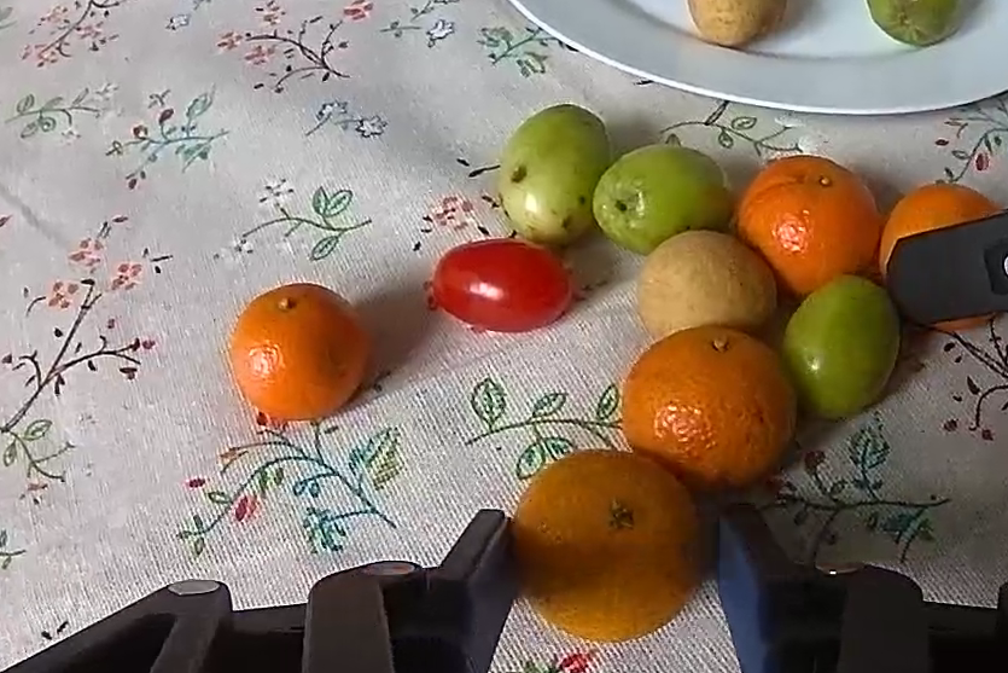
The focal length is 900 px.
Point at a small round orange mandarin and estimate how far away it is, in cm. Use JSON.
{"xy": [611, 544], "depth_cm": 13.8}
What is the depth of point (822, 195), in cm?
19.2
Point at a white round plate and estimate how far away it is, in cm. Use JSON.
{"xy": [599, 48], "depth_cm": 23.9}
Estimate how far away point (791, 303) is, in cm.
19.7
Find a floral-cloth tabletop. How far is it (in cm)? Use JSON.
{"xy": [80, 230], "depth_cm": 22.3}
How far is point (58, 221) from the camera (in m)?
0.225
